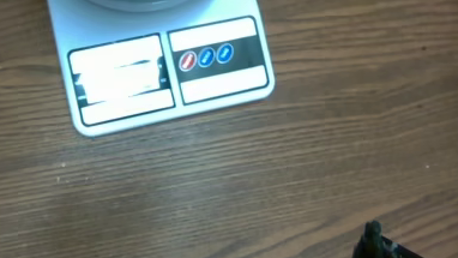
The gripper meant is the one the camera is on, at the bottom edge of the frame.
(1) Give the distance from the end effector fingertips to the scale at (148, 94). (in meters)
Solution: around 0.192 meters
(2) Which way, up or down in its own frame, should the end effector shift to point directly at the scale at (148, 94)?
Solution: down
